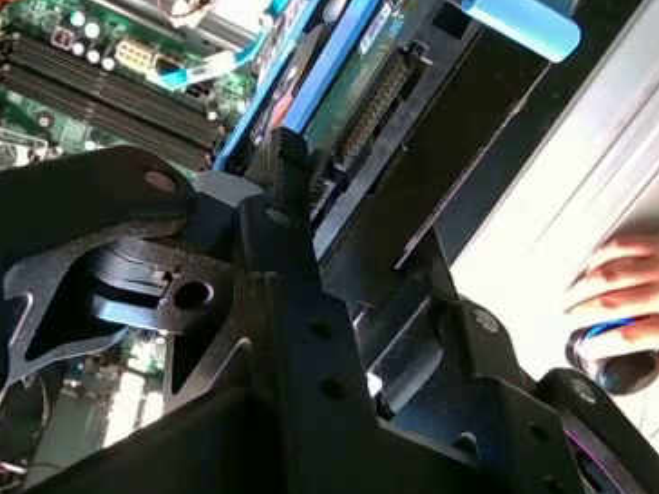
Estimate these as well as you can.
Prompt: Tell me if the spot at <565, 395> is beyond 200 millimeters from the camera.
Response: no

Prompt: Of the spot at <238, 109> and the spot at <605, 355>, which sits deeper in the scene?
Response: the spot at <605, 355>

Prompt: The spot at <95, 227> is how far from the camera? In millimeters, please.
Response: 95 millimeters

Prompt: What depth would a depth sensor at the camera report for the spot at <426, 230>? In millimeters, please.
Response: 153 millimeters

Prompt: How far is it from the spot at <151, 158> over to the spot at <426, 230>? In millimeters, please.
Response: 63 millimeters

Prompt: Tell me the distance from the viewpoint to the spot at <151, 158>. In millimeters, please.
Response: 117 millimeters

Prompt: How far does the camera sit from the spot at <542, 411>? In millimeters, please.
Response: 102 millimeters

